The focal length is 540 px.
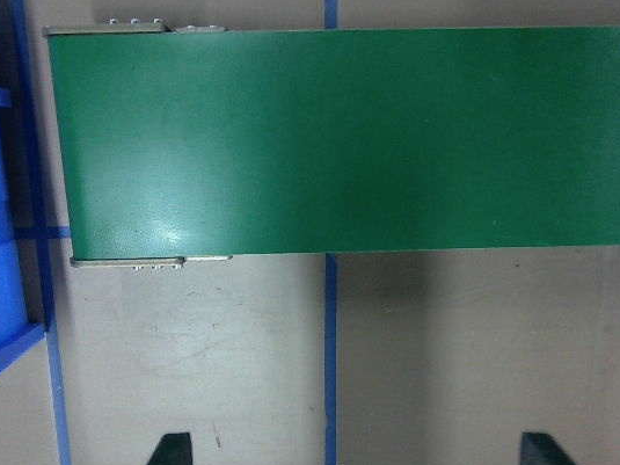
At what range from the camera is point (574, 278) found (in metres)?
0.462

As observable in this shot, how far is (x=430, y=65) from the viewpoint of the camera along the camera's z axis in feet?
1.192

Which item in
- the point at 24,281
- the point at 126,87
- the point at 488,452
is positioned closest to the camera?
the point at 126,87

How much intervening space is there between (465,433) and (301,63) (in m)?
0.353

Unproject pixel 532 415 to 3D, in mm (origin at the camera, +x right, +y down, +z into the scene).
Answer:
(204, 168, 483)

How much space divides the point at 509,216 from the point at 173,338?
0.959 feet

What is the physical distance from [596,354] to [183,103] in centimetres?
40.8

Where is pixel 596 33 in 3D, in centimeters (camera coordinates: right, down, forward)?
(19.2, -13.4, 36.1)

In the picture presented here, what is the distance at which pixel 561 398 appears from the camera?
0.481 m

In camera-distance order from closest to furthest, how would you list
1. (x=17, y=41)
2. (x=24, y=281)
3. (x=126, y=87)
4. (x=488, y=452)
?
(x=126, y=87) → (x=17, y=41) → (x=24, y=281) → (x=488, y=452)

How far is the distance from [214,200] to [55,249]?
0.167 m

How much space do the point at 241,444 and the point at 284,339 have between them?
108 millimetres

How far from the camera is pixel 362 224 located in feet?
1.248

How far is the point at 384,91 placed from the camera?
366 mm

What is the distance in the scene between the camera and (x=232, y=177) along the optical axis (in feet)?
1.228

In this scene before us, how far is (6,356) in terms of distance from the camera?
15.86 inches

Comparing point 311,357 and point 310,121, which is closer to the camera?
point 310,121

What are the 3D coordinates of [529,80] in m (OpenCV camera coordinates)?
(0.149, -0.103, 0.366)

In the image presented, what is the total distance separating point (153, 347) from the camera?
1.530 feet

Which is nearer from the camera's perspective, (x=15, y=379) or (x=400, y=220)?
(x=400, y=220)

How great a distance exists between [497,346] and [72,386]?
377mm

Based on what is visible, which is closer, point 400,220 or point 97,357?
point 400,220

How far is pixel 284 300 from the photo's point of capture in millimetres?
461
